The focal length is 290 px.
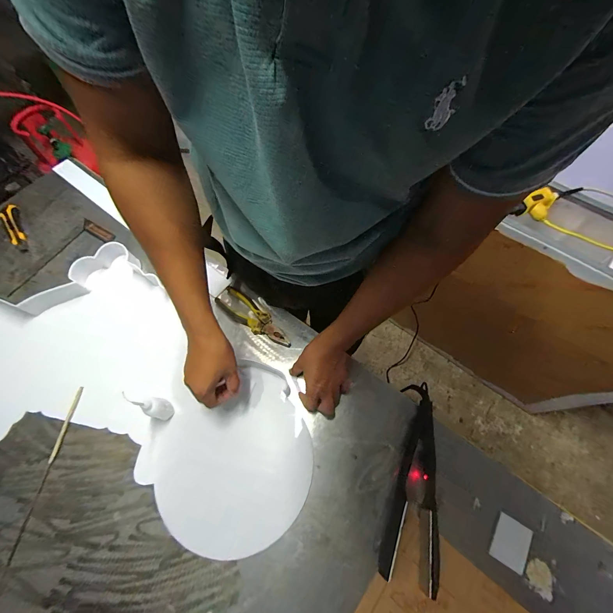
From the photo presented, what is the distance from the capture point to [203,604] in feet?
1.47

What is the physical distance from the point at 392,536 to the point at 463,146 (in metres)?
0.56

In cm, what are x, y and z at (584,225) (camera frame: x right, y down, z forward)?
(75.1, -21.8, 79.1)

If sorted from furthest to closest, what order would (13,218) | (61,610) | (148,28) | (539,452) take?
(539,452) > (13,218) > (61,610) > (148,28)

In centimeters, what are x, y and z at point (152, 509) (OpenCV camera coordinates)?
(-26.2, 34.7, 49.9)

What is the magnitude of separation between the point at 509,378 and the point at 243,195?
1405 mm

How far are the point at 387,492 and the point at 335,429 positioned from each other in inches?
5.17

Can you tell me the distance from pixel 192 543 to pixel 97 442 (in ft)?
0.83

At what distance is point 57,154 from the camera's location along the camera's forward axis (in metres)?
1.41

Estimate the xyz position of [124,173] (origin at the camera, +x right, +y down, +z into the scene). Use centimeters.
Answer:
(-19.4, -14.2, 31.3)

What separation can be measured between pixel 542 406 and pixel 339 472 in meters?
1.12

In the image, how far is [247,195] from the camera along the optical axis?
295mm

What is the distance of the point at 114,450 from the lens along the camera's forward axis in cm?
54.2

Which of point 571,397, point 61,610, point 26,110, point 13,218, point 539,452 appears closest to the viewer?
point 61,610

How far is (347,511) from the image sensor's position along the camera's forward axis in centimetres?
49.7

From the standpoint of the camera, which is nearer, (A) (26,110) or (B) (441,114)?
(B) (441,114)

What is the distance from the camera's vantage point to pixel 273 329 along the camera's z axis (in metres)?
0.61

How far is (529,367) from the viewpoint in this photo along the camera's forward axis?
1184 mm

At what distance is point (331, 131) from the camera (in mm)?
229

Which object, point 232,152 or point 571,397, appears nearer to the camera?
point 232,152

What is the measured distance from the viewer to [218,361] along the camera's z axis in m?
0.44

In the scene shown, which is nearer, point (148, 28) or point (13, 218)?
point (148, 28)

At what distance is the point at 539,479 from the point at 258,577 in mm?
1287
